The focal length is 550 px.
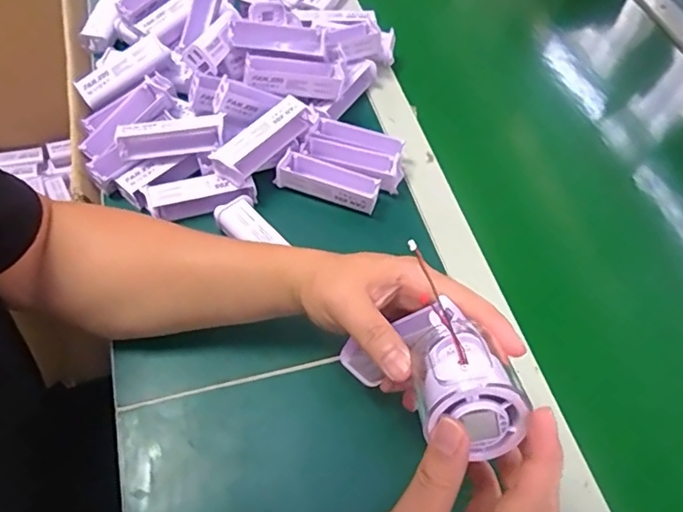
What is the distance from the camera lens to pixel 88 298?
406 mm

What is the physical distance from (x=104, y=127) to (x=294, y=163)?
0.622 ft

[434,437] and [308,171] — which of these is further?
[308,171]

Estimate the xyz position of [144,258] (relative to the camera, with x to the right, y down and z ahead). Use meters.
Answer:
(-0.148, 0.002, 0.411)

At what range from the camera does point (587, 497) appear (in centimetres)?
40.8

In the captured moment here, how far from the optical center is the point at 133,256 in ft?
1.352

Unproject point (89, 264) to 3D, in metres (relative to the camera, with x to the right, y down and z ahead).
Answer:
(-0.190, 0.007, 0.410)

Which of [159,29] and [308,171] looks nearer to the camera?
[308,171]

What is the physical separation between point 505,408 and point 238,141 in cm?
34.2

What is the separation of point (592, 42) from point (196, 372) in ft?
8.911

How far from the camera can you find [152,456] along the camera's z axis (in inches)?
15.88

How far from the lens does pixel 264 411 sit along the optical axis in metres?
0.431

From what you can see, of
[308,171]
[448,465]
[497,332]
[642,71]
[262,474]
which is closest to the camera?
[448,465]

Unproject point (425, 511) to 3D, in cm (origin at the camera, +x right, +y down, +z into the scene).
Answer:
(4.4, 13.2, 27.8)

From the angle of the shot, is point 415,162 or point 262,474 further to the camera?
point 415,162

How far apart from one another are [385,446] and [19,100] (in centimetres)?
80.0

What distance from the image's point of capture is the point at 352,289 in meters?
0.352

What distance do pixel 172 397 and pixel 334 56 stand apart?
380 millimetres

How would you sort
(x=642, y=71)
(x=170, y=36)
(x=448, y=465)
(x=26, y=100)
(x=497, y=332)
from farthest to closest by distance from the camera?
(x=642, y=71)
(x=26, y=100)
(x=170, y=36)
(x=497, y=332)
(x=448, y=465)

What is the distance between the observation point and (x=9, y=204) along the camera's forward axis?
1.288 feet

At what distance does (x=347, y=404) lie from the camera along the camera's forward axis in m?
0.435

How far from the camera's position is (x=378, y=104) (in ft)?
2.112
